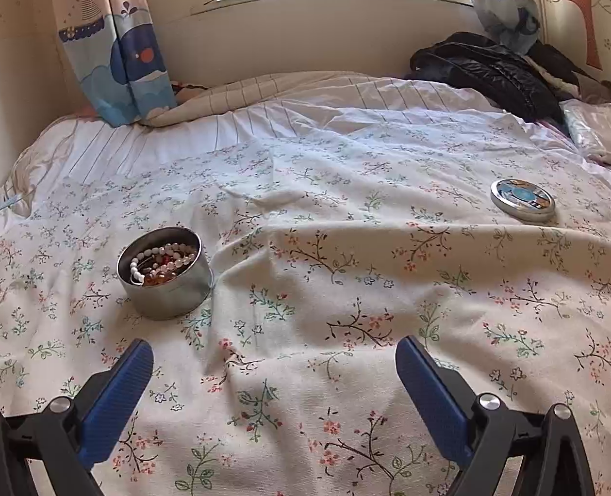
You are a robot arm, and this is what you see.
Prompt: depth from camera for the surface at 148,214
Give it in m. Digits only.
Response: 0.413

Prompt: Of the surface at 307,133 and the surface at 338,169, which is a longer way from the camera?
Response: surface at 307,133

Prompt: For this image, determine the depth of the surface at 66,261. Give it in m. Digits only.
Response: 0.335

